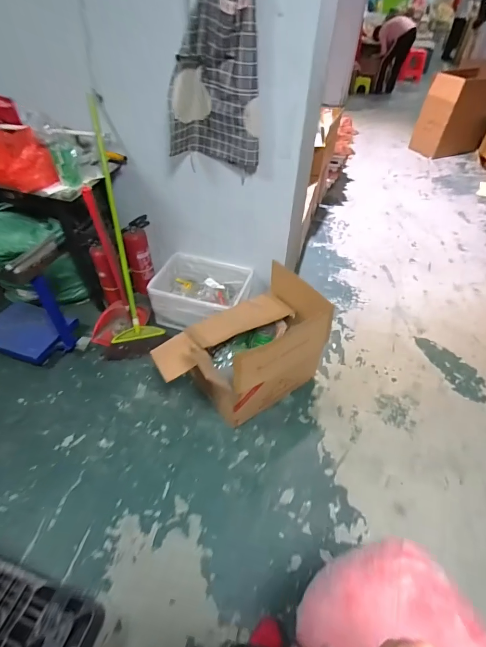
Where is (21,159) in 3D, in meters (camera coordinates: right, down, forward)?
(-0.884, -0.655, 1.347)

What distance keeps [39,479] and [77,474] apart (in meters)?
0.13

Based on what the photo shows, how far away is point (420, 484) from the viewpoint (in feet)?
4.26

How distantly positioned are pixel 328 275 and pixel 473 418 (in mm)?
1094

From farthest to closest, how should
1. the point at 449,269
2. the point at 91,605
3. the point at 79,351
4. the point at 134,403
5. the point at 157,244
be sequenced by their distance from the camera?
the point at 449,269 > the point at 157,244 > the point at 79,351 > the point at 134,403 > the point at 91,605

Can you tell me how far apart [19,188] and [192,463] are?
1350mm

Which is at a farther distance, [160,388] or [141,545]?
[160,388]

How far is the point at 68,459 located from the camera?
4.315 feet

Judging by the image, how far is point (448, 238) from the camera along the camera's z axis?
2.47 metres

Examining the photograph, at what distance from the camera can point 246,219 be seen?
5.375 feet

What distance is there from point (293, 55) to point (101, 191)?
94.5 centimetres

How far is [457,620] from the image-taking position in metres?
0.47

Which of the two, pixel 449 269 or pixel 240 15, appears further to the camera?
pixel 449 269

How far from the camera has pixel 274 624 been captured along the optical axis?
37.23 inches

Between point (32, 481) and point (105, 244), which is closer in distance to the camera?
point (32, 481)

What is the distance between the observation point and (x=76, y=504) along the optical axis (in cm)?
122.1

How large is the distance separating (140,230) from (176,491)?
4.324ft

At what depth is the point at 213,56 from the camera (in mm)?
1199

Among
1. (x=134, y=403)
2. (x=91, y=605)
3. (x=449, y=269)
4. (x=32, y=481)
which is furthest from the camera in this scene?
(x=449, y=269)

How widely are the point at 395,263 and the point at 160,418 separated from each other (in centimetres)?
182.1

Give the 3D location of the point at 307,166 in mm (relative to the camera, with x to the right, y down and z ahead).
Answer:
(289, -702, 1506)

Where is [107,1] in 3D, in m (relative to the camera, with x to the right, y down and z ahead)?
(-0.545, -1.295, 1.355)

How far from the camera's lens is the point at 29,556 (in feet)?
3.54
